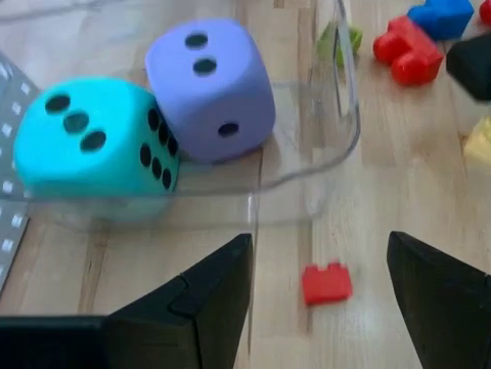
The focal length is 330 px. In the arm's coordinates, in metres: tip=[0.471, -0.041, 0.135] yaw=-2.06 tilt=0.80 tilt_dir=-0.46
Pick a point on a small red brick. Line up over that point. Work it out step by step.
Small red brick: pixel (326, 284)
Spot straight below the gripper: (314, 296)
Gap right in the image ≈ 0.009 m
Gap up in the image ≈ 0.007 m
Image right, in the arm's axes = (cos(yaw), sin(yaw)) = (cos(-2.06), sin(-2.06)) = (-0.470, -0.883)
Image up, in the arm's axes = (-sin(yaw), cos(yaw)) = (0.883, -0.470)
Move = gap right × image right + gap up × image up = 0.009 × (-0.470, -0.883) + 0.007 × (0.883, -0.470) = (0.002, -0.011) m
Goal = tip + move = (0.471, -0.041) + (0.002, -0.011) = (0.473, -0.052) m
Length of the move = √(0.002² + (-0.011)²) = 0.011 m
Lined up already (within 0.02 m)? 0.011 < 0.02, so yes
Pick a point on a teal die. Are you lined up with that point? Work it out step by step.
Teal die: pixel (91, 138)
Spot straight below the gripper: (314, 296)
Gap right in the image ≈ -0.140 m
Gap up in the image ≈ 0.088 m
Image right, in the arm's axes = (cos(yaw), sin(yaw)) = (cos(-2.06), sin(-2.06)) = (-0.470, -0.883)
Image up, in the arm's axes = (-sin(yaw), cos(yaw)) = (0.883, -0.470)
Move = gap right × image right + gap up × image up = -0.140 × (-0.470, -0.883) + 0.088 × (0.883, -0.470) = (0.144, 0.082) m
Goal = tip + move = (0.471, -0.041) + (0.144, 0.082) = (0.615, 0.041) m
Length of the move = √(0.144² + 0.082²) = 0.166 m
Lined up (within 0.02 m)? 0.166 ≥ 0.02, so no
